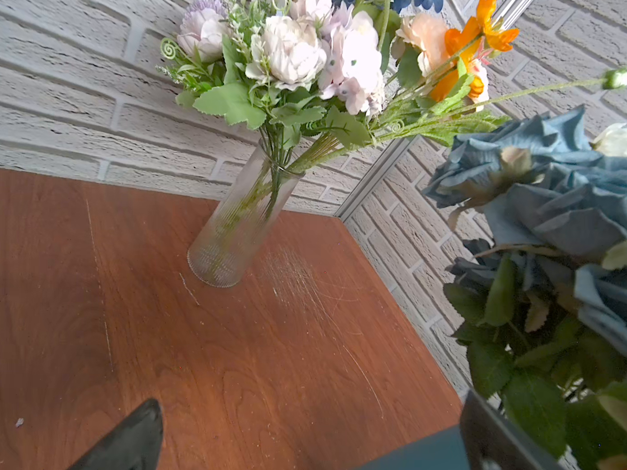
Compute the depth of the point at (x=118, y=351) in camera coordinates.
31.2 centimeters
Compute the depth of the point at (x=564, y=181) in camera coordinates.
15.9 centimeters
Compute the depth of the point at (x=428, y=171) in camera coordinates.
74.4 centimeters
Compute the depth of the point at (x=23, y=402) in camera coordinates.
24.6 centimeters
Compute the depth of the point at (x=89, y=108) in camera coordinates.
39.7 centimeters
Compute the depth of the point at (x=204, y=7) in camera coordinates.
26.8 centimeters
